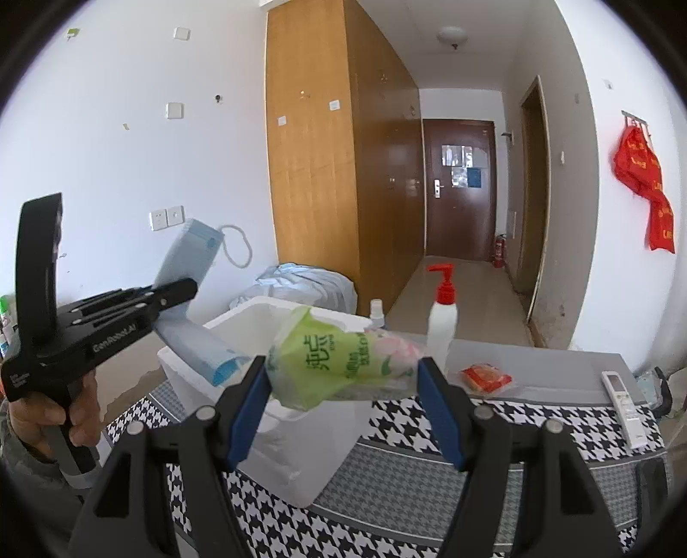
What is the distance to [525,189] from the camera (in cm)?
199.3

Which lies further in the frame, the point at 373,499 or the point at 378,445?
the point at 378,445

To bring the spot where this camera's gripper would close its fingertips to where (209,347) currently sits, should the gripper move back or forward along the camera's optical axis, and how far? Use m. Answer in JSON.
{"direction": "forward", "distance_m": 0.028}

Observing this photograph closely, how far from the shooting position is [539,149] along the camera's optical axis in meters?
1.691

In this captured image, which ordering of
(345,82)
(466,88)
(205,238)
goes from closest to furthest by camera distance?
(205,238)
(345,82)
(466,88)

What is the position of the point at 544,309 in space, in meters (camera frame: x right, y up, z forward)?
(1.429, -0.125, 1.474)

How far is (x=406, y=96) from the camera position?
218.9 cm

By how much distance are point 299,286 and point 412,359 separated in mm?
1345

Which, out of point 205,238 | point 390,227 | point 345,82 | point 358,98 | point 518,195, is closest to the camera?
point 205,238

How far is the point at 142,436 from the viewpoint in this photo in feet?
0.172

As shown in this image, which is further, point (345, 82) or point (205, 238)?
point (345, 82)

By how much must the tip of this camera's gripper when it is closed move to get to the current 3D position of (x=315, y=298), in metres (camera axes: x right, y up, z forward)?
(-0.141, 0.007, 1.177)

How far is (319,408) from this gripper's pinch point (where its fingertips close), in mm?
91

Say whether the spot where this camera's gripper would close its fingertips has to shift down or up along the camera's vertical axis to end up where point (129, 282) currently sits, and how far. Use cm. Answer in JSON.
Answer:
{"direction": "up", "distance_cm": 7.6}

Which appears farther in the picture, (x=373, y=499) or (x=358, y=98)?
(x=358, y=98)

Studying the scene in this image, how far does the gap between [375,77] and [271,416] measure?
2009 millimetres

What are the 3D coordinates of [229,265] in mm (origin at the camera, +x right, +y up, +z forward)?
(-631, 144, 1346)

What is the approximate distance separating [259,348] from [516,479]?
1.257ft

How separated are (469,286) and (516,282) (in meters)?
0.543

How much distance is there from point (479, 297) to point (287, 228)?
1.918 meters

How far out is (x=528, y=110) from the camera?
1573 millimetres

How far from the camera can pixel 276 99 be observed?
1278 millimetres

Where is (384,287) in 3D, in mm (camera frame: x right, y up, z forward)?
(313, 37, 2022)

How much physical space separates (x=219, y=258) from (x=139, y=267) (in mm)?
467

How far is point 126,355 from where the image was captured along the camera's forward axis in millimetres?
835

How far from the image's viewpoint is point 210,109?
0.989 metres

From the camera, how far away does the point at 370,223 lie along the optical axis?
62.60 inches
